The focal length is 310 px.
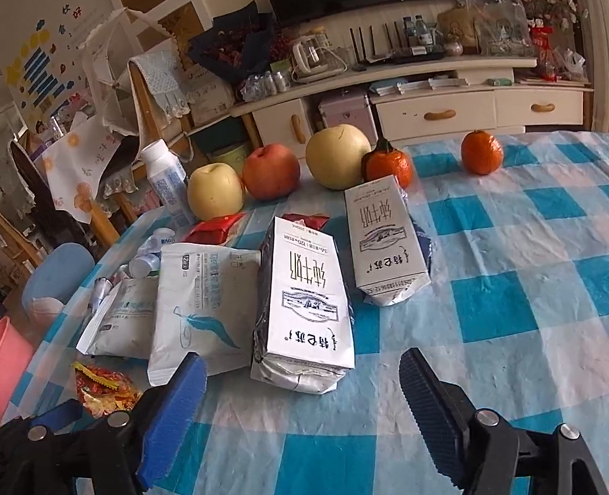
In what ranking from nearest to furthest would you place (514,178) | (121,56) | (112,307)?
(112,307) → (514,178) → (121,56)

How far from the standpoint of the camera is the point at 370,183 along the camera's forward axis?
303 millimetres

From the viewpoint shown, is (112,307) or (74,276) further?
(74,276)

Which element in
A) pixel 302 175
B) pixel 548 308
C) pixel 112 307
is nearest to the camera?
pixel 548 308

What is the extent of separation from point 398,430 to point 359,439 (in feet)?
0.075

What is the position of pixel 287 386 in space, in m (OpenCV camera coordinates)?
(-0.009, 0.079, 0.166)

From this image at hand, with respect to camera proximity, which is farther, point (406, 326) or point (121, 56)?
point (121, 56)

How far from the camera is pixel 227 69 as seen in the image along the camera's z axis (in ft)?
4.209

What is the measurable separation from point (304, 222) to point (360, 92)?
3.897 ft

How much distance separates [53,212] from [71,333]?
137.4cm

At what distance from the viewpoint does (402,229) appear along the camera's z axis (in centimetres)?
23.5

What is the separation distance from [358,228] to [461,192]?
0.134 m

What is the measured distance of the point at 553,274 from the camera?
18.3 cm

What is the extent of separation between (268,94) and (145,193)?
0.978 metres

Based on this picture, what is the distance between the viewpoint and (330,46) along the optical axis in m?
1.337

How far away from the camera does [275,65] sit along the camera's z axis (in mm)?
1331

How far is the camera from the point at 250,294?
234 millimetres

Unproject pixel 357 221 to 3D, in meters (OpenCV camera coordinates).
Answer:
(0.046, -0.023, 0.271)

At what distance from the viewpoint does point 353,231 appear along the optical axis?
0.864 feet

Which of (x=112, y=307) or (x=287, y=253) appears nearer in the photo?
(x=287, y=253)

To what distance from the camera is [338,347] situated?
17.3 centimetres

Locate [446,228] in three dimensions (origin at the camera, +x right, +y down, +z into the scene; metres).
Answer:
(0.130, -0.020, 0.265)

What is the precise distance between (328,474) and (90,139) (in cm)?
159.8
